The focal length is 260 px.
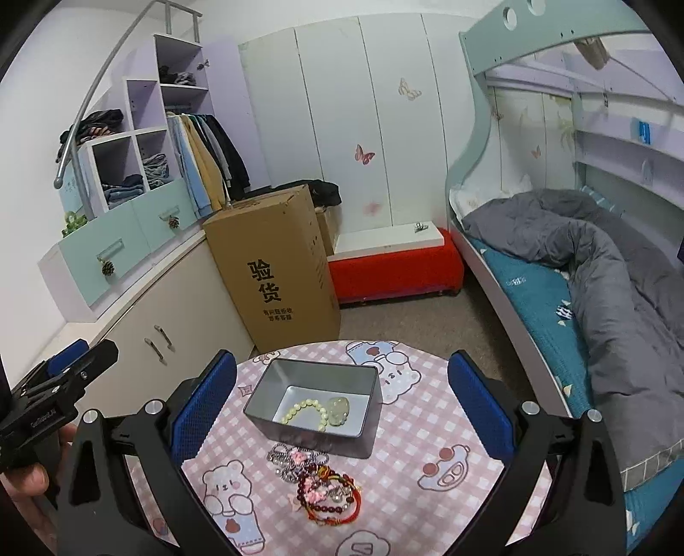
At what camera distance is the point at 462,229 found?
4.569 feet

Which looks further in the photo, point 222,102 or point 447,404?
point 222,102

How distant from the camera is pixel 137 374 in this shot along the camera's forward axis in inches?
24.63

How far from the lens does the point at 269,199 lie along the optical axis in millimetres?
1096

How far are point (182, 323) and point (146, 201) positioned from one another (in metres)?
0.525

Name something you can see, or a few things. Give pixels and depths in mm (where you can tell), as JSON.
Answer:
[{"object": "round pink checked table", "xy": [428, 432], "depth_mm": 266}, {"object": "grey metal tin", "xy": [364, 436], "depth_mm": 231}, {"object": "pale jade pendant", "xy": [339, 409], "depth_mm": 313}, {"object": "pale green bead bracelet", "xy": [302, 409]}]

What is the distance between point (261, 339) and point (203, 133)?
1182 millimetres

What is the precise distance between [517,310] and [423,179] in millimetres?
1065

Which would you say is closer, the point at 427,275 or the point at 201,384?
the point at 201,384

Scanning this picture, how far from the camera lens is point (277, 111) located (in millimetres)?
1380

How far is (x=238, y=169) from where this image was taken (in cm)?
139.5

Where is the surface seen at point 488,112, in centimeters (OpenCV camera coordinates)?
(92.5, -104.3, 122.0)

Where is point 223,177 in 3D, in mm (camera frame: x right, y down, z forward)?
(-646, -556, 1279)

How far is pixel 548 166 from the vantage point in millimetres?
1322

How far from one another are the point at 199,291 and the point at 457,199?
149.0 centimetres

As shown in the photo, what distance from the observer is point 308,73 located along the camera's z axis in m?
1.240

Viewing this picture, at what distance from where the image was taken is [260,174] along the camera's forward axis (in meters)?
1.525
